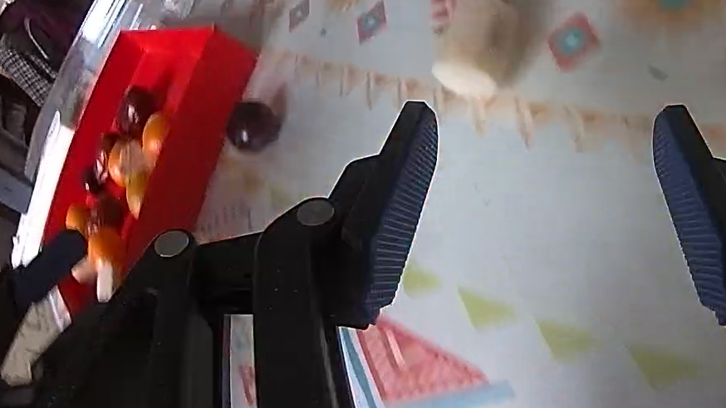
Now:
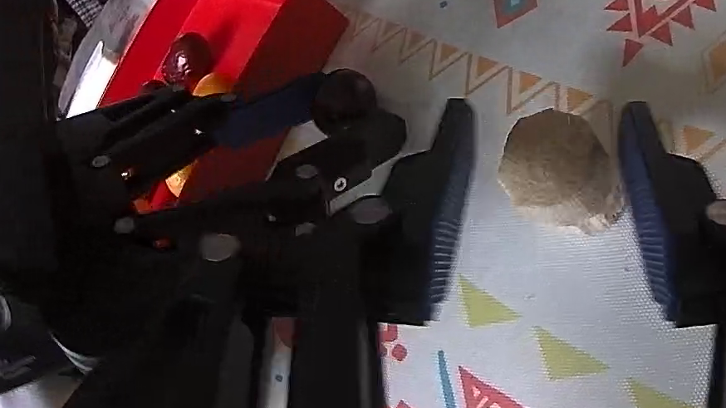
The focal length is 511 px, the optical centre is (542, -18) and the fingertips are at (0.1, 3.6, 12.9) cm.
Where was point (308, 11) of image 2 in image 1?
[225, 53]
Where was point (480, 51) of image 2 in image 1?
[349, 64]
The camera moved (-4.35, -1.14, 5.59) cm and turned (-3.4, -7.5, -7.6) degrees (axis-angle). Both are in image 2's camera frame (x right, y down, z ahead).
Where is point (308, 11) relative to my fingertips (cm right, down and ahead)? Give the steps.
In image 1: (225, 53)
Lens distortion: too large to triangulate
Depth ~ 22.6 cm
Right of the camera ~ -11.2 cm
Down from the camera ~ 1.4 cm
Offset = (right, down, depth) - fingertips = (-11.2, 1.4, 22.6) - (0.1, 3.6, 12.9) = (-11.3, -2.2, 9.7) cm
Between the fingers? no
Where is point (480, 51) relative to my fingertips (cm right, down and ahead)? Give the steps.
In image 1: (349, 64)
Lens distortion: too large to triangulate
Depth ~ 19.5 cm
Right of the camera = (x - centre x) * depth / focal length = (480 - 542) * 19.5 / 511 = -2.4 cm
Down from the camera = (y - centre y) * depth / focal length = (51 - (-18)) * 19.5 / 511 = 2.6 cm
Offset = (right, down, depth) - fingertips = (-2.4, 2.6, 19.5) - (0.1, 3.6, 12.9) = (-2.5, -1.0, 6.6) cm
Between the fingers? no
